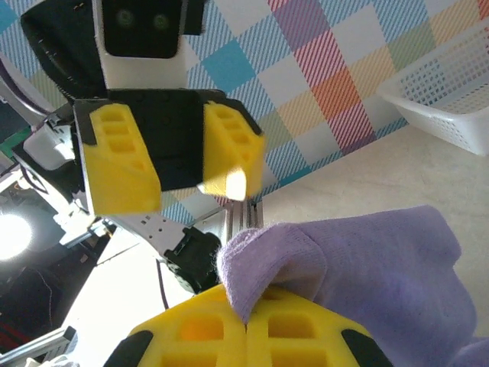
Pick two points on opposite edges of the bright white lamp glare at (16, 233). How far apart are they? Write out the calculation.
Actual size ≈ 14.4 cm
Endpoints: (16, 215), (16, 255)
Apparent size = 255 - 215 = 40 px
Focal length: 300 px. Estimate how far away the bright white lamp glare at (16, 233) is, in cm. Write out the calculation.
Depth = focal length × actual size / apparent size = 300 × 14.4 / 40 = 108.0 cm
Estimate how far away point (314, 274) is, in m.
0.08
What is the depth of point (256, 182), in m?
0.15
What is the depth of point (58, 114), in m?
0.28
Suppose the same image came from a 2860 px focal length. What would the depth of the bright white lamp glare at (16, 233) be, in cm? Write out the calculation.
Depth = focal length × actual size / apparent size = 2860 × 14.4 / 40 = 1029.6 cm
